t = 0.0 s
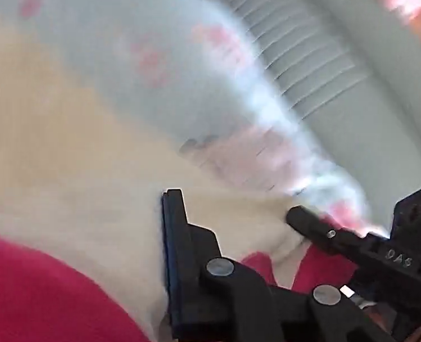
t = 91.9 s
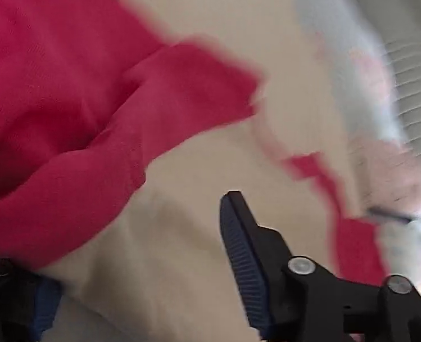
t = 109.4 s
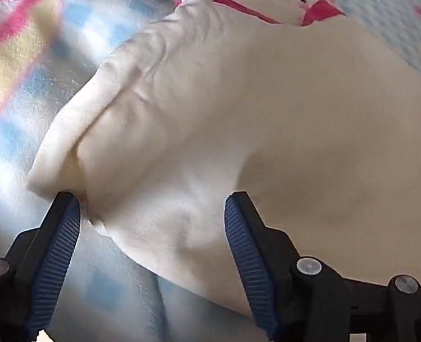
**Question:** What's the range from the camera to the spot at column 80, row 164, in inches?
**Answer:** 4.6 inches

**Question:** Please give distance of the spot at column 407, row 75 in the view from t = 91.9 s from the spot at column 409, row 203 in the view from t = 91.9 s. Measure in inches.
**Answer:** 29.1 inches

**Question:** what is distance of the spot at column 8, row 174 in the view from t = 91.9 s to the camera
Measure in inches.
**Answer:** 3.6 inches

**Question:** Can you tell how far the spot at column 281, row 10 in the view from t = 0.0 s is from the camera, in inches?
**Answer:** 42.0 inches

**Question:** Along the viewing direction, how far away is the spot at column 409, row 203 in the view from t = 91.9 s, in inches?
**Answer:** 20.6 inches

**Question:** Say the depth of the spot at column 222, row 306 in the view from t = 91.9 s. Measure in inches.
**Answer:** 7.1 inches

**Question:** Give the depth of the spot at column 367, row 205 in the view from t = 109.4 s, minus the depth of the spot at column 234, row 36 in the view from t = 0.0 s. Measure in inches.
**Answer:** -29.6 inches

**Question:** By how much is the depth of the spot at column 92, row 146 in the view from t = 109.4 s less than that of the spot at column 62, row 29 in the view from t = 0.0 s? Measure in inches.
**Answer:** 13.8 inches

